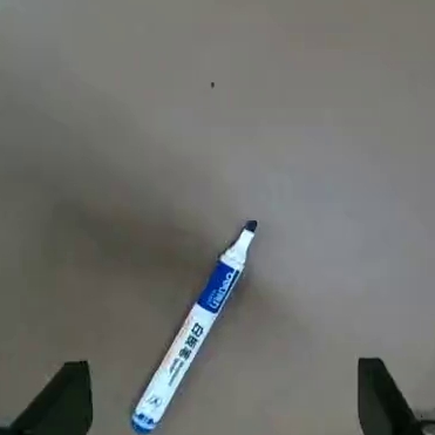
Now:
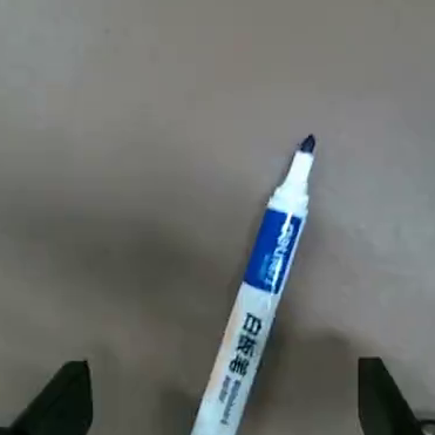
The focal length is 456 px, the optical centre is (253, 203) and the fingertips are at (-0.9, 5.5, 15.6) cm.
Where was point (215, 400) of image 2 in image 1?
[166, 371]
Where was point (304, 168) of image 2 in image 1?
[246, 240]
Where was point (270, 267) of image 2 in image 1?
[214, 298]
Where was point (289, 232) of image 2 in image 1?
[230, 278]
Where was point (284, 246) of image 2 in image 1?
[225, 286]
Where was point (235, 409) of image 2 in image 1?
[177, 378]
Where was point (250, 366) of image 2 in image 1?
[192, 353]
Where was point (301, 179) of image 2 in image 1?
[244, 247]
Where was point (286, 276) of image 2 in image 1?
[223, 303]
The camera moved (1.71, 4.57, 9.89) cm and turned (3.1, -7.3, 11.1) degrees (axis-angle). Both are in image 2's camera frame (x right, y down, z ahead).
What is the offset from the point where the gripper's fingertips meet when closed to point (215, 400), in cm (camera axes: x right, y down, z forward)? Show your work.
Same point in image 1: (166, 371)
Lens distortion: small
Without the rotation = (166, 371) rotated by (-3.1, 7.3, -11.1) degrees = (260, 406)
Disparity in x = 260 - 215 = 45 px
Pixels from centre = 260 - 253 = 7 px
Depth = (focal length * move right - pixels from centre * move ahead) / disparity = (456 * 1.71 - 7 * 9.89) / 45 = (779.76 - 69.23) / 45 = 710.53 / 45 = 15.8 cm
Right of the camera = (x - centre x) * depth / focal length = (215 - 253) * 15.8 / 456 = -1.3 cm
Down from the camera = (y - centre y) * depth / focal length = (400 - 203) * 15.8 / 456 = 6.8 cm
From the fingertips = (right, down, depth) - fingertips = (-1.3, 6.8, 15.8) - (-0.9, 5.5, 15.6) = (-0.4, 1.3, 0.2) cm
Would closing now pinch that exact spot? maybe
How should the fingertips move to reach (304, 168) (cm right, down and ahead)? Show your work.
Same point in image 1: (246, 240)
Lens distortion: small
Without the rotation = (246, 240) rotated by (-3.1, 7.3, -11.1) degrees = (314, 260)
Disparity in y = 260 - 168 = 92 px
Pixels from centre = 260 - 203 = 57 px
Depth = (focal length * move down - pixels from centre * move ahead) / disparity = (456 * 4.57 - 57 * 9.89) / 92 = (2083.92 - 563.73) / 92 = 1520.19 / 92 = 16.5 cm
Right of the camera = (x - centre x) * depth / focal length = (304 - 253) * 16.5 / 456 = 1.8 cm
Down from the camera = (y - centre y) * depth / focal length = (168 - 203) * 16.5 / 456 = -1.3 cm
From the fingertips = (right, down, depth) - fingertips = (1.8, -1.3, 16.5) - (-0.9, 5.5, 15.6) = (2.7, -6.8, 0.9) cm
Would closing now pinch that exact spot? no
